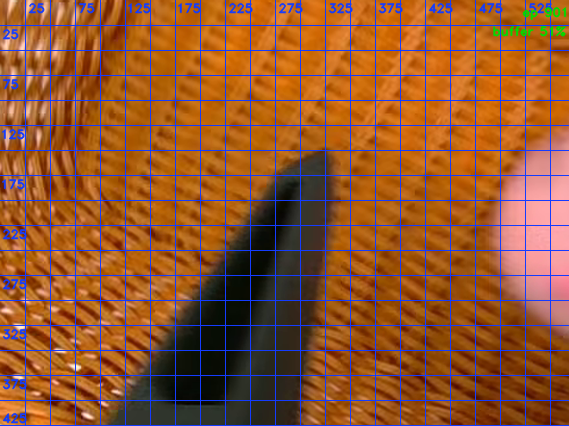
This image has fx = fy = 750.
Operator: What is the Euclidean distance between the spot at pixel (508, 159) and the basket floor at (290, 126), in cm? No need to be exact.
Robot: 9 cm
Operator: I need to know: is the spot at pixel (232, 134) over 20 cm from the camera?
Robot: yes
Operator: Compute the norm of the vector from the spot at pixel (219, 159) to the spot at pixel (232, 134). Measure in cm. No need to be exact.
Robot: 1 cm
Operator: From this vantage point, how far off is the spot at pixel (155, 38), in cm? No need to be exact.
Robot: 33 cm
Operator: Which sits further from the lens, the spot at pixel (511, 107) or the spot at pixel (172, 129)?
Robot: the spot at pixel (172, 129)
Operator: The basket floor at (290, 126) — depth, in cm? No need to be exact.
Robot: 31 cm
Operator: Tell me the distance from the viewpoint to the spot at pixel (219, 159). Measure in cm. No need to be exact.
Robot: 32 cm
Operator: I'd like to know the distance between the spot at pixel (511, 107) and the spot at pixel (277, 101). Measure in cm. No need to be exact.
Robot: 9 cm
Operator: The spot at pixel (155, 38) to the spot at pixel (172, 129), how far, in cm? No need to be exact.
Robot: 4 cm
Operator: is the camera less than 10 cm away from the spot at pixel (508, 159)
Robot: no
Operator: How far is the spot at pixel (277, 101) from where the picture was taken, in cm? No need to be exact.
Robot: 31 cm
